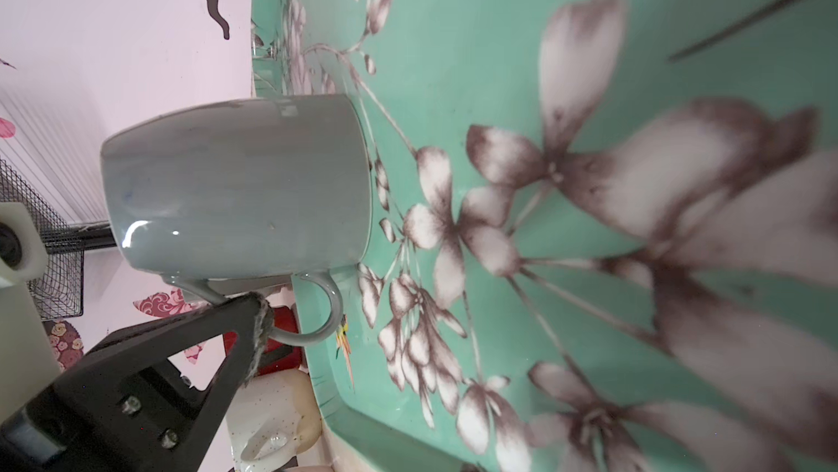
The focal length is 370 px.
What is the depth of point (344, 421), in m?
0.265
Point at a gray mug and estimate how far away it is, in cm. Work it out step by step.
Position in the image: (237, 185)
Edges: (114, 234), (371, 215)
Apparent span = √((371 − 114)² + (234 − 215)²) = 258 px
Actual span ≈ 10.5 cm
Distance from the camera = focal length × actual span ÷ apparent span = 370 × 10.5 ÷ 258 = 15.1 cm
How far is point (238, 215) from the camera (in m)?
0.152
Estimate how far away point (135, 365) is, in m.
0.160
